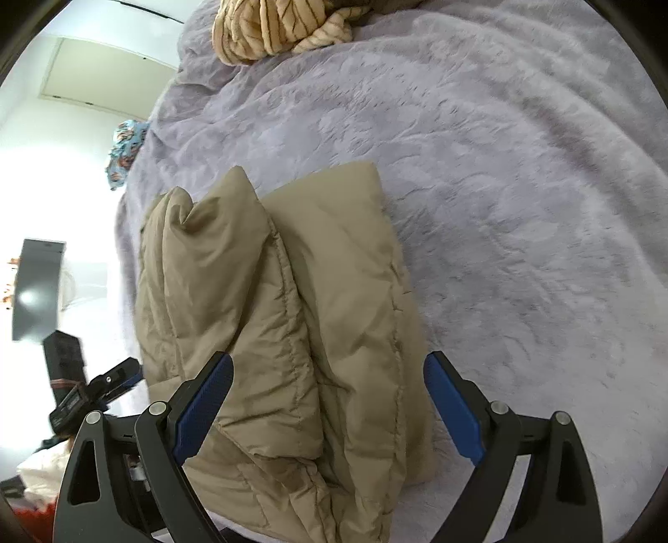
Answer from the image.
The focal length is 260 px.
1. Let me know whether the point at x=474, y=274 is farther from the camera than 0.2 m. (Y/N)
N
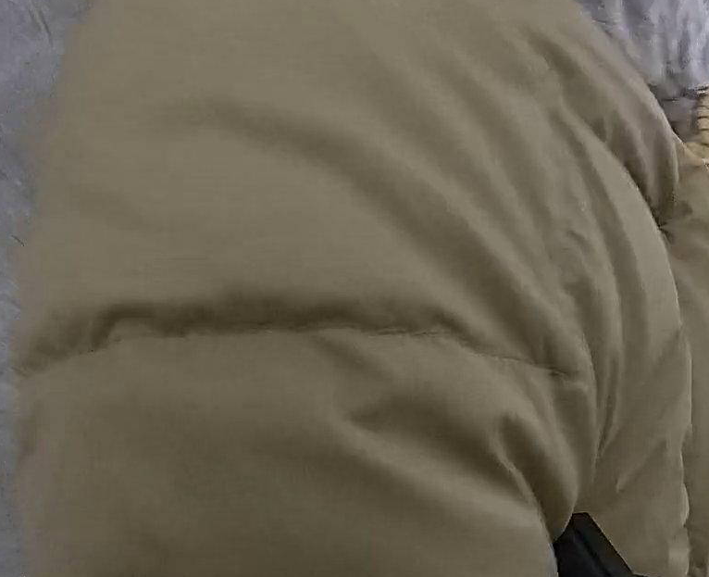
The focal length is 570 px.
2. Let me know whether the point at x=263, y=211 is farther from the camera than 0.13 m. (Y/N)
N
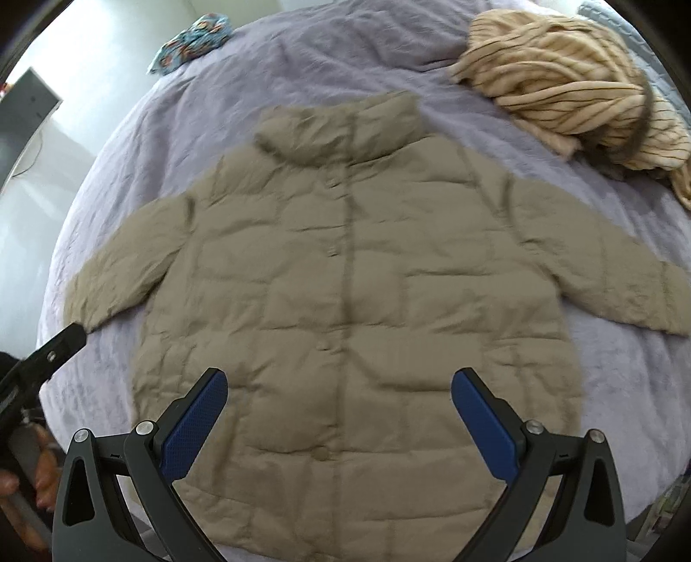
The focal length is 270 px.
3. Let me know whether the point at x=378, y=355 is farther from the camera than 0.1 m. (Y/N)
Y
